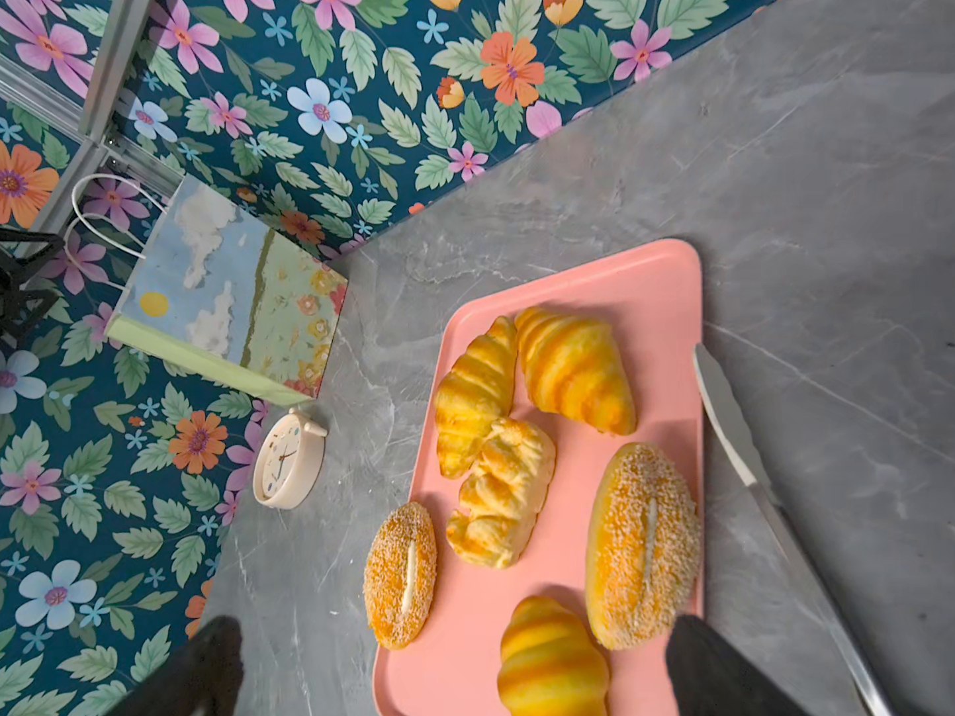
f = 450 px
Judged by distance to the camera, the bread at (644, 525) versus the pink tray at (437, 701) is closer.
Direction to move the gripper sideways, toward the bread: right.
If the robot picked up the pink tray at (437, 701), it would carry it to the bread by moving it to the right in the frame.
best vertical move in the frame to get closer to the pink tray at (437, 701): down
In image terms, the vertical direction the pink tray at (437, 701) must move to reach the bread is up.
